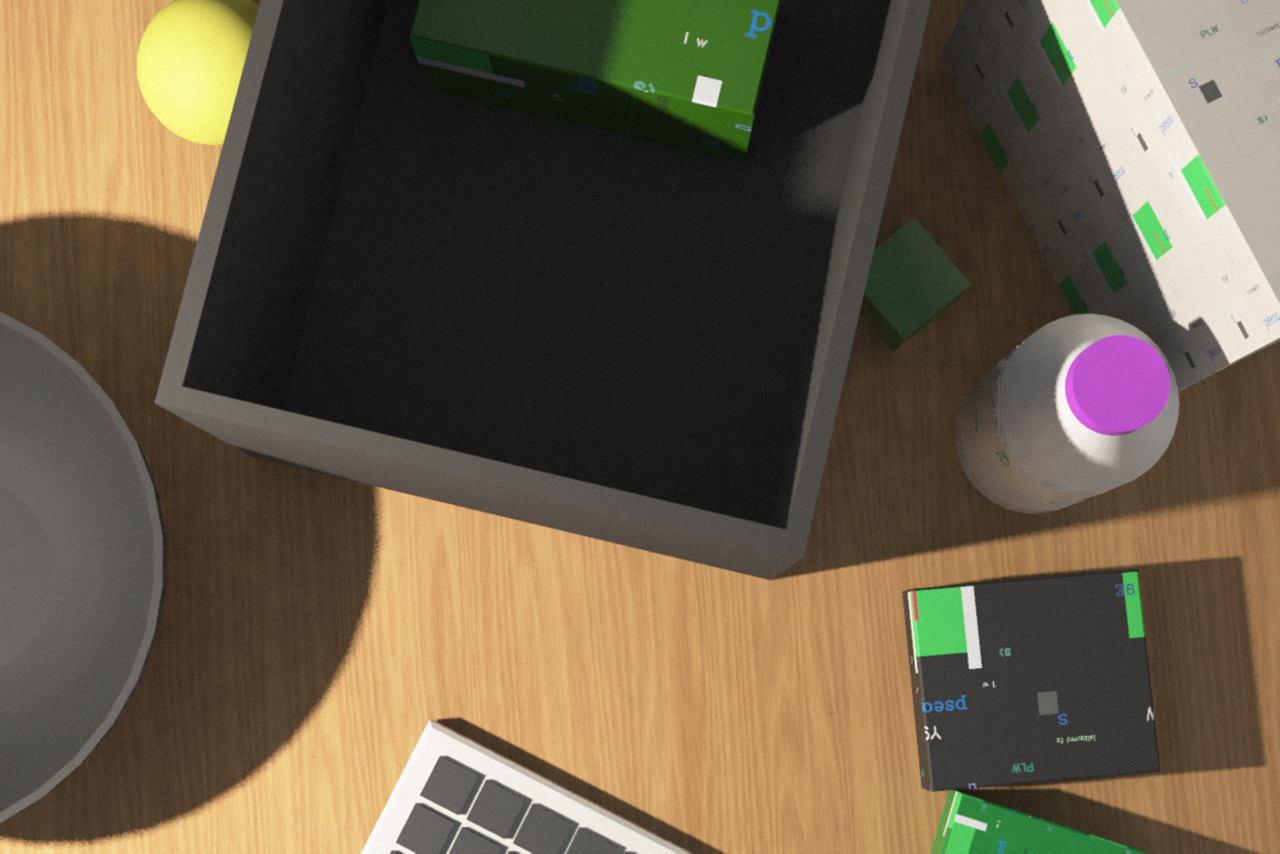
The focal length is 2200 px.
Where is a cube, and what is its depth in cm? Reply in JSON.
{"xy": [909, 285], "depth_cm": 80.5}
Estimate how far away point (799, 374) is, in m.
0.831
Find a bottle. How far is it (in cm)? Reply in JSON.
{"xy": [1068, 415], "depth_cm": 69.6}
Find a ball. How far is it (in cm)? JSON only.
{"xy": [195, 64], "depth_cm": 79.0}
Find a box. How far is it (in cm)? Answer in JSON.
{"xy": [1030, 680], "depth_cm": 79.2}
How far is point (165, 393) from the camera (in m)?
0.662
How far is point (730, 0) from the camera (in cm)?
77.1
